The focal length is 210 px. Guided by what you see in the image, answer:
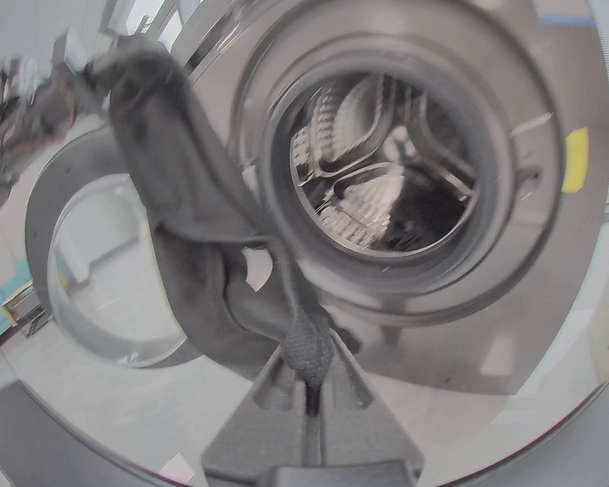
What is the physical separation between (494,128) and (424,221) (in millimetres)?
243

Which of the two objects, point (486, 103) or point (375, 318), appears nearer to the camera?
point (486, 103)

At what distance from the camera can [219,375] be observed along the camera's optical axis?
1.987ft

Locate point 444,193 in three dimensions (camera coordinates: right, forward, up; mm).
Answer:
(326, 431, 108)

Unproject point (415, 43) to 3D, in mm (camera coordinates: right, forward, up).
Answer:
(103, 129, 179)

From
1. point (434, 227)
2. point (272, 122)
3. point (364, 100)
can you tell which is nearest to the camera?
point (272, 122)

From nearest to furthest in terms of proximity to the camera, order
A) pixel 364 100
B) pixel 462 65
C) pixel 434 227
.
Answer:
pixel 462 65 → pixel 434 227 → pixel 364 100

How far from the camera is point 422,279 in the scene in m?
0.26

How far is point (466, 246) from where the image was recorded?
0.21m

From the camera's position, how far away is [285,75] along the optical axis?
8.49 inches

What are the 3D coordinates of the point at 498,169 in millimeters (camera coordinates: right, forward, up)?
(183, 149, 63)

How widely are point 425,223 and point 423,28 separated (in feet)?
1.02

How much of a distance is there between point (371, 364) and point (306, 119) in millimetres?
512

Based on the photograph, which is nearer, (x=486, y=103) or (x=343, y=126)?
(x=486, y=103)

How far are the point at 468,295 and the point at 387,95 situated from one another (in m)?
0.42

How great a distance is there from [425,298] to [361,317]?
12.7 centimetres

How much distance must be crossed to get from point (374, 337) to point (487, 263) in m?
0.25

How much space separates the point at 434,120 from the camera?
14.16 inches

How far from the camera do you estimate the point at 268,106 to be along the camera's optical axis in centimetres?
25.4

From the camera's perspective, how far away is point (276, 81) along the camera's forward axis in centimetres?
22.7

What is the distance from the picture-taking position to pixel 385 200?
21.21 inches

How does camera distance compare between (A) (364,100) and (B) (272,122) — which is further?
(A) (364,100)

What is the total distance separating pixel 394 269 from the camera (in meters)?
0.33
